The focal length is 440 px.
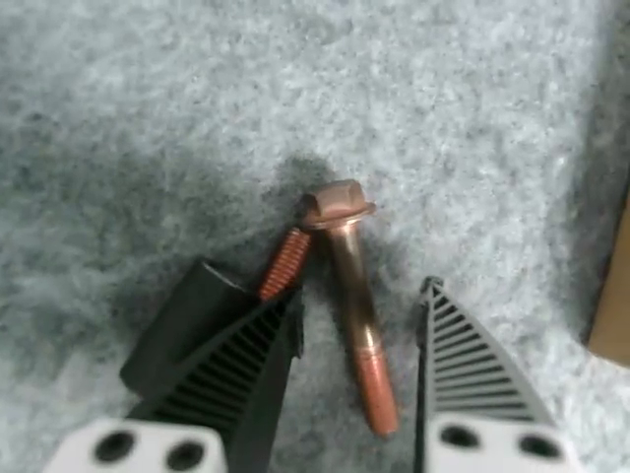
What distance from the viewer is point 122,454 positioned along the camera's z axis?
0.073 meters

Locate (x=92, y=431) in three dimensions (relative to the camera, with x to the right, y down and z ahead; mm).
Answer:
(-37, 33, 75)

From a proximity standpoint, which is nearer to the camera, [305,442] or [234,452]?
[234,452]

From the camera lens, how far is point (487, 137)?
137 millimetres

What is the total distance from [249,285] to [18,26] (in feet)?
0.265

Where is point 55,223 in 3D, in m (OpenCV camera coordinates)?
(-0.061, -0.003, 0.105)

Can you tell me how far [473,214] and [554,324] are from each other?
1.93 inches

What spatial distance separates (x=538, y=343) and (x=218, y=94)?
127 mm

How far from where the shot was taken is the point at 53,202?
10.5cm

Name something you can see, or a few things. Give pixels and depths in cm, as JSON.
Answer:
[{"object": "loose copper bolt", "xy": [354, 315], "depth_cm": 12.0}]

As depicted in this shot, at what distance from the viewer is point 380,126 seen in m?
0.127

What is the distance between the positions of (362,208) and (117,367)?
0.239 feet

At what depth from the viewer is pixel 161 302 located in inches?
4.43

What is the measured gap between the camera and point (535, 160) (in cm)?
14.3

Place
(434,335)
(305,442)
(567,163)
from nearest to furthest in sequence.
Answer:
(434,335), (305,442), (567,163)

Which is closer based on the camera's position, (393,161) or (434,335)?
(434,335)

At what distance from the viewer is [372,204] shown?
0.383ft

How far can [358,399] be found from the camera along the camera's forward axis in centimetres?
13.0
